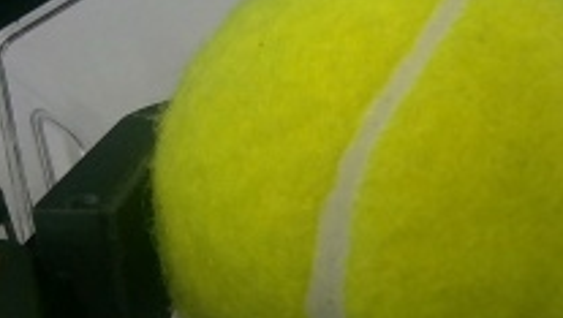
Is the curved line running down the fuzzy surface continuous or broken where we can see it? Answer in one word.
Continuous
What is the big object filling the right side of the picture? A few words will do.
A yellow tennis ball
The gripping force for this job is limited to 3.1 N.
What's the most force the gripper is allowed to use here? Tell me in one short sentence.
The gripping force is limited to 3.1 N.
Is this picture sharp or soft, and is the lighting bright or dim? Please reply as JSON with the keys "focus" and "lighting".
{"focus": "soft", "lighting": "dim"}
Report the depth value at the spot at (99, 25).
30.7 centimetres
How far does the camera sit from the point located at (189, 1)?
30.6 centimetres
